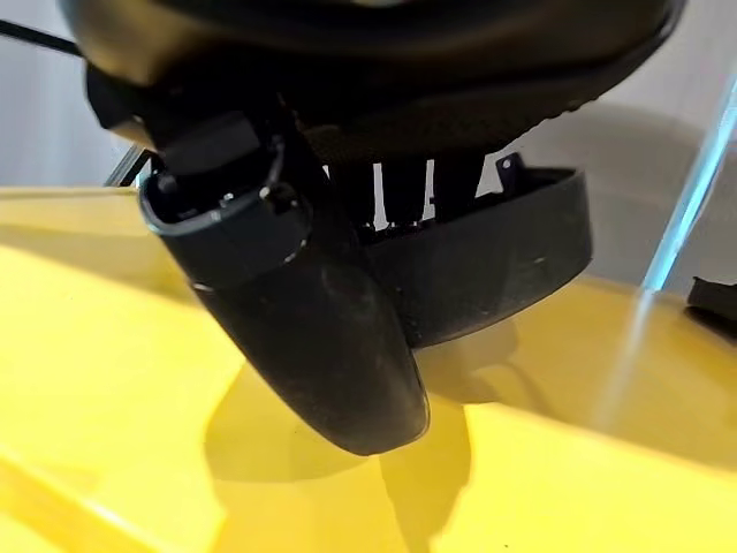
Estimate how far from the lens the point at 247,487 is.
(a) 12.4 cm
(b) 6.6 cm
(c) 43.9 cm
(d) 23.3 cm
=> a
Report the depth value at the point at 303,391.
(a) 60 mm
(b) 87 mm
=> b
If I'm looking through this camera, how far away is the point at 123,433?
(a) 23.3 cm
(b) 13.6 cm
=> b
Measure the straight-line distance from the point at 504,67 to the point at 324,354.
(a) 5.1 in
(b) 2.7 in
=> b
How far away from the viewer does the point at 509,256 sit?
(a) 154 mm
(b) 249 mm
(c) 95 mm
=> c
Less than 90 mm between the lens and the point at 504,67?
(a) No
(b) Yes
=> b
